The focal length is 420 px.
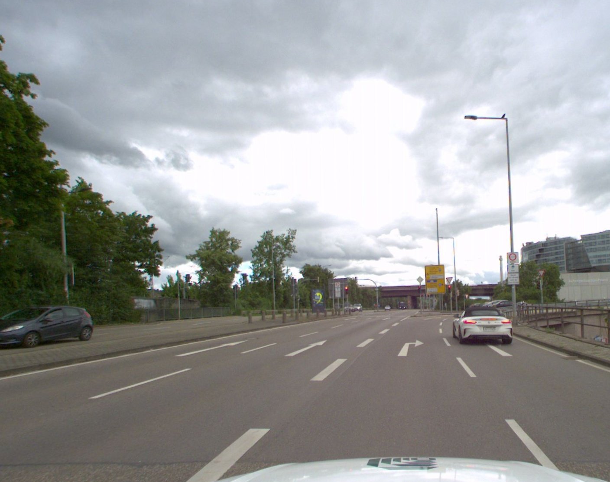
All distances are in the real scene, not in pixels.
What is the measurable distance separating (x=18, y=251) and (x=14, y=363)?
16135mm

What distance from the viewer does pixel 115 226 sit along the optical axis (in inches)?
1253

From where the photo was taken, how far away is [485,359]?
387 inches

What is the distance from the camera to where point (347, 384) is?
297 inches

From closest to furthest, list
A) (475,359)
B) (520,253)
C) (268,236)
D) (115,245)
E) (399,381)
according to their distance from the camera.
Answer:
(399,381)
(475,359)
(520,253)
(115,245)
(268,236)

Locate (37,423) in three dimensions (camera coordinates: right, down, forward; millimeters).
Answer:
(-3377, 2379, 6067)

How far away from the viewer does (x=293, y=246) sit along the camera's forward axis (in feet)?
235

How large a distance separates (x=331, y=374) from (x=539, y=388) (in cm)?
415

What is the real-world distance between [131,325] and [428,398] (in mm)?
28391

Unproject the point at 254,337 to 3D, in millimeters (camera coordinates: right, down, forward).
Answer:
(-2062, 4199, 18924)

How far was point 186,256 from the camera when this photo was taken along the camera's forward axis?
52.2 m

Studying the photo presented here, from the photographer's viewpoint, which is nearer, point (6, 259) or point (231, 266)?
point (6, 259)

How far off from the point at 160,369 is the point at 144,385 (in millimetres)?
2129

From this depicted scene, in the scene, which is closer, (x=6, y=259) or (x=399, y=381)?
(x=399, y=381)

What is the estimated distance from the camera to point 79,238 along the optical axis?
1184 inches

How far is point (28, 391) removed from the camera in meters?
8.32

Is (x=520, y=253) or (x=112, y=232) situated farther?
(x=112, y=232)

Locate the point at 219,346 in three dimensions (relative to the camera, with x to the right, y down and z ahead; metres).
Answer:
(-2.93, 3.76, 15.74)

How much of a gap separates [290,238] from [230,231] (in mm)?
18521

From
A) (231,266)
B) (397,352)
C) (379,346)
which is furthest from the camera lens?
(231,266)

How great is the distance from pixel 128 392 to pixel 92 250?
2511 cm

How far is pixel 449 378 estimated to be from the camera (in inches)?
296

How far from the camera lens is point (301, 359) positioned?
11.0 m
